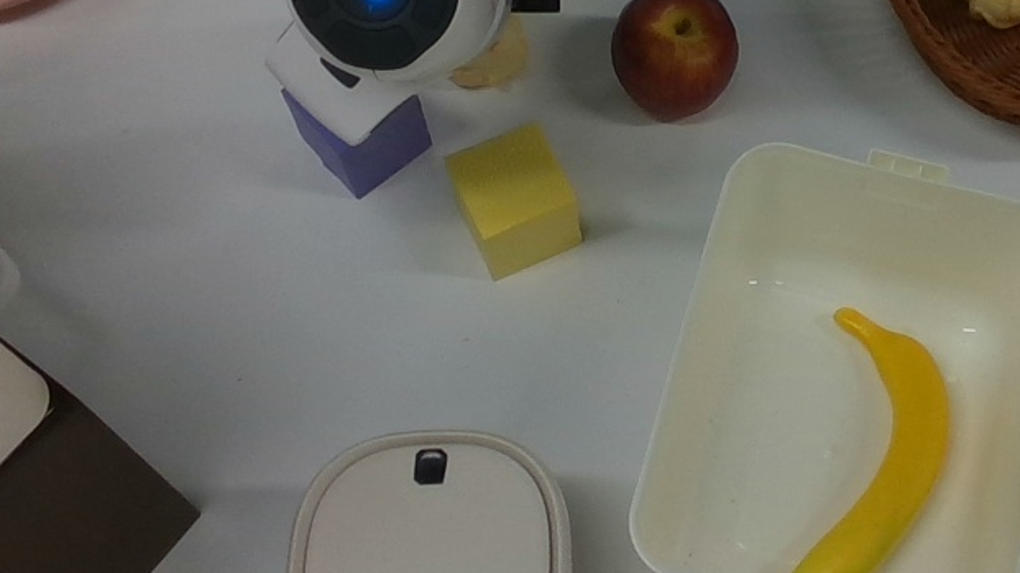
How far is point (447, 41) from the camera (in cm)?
60.4
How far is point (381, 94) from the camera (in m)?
0.735
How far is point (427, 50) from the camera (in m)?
0.600
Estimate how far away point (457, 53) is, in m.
0.626
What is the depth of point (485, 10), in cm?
63.5
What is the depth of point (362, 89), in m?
0.735
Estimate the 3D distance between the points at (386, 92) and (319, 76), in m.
0.036
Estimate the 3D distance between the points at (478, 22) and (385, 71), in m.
0.048
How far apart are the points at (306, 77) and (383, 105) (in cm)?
4.1
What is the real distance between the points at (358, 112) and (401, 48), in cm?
15.3
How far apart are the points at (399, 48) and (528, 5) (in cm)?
27.0
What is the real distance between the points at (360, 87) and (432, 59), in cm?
13.9
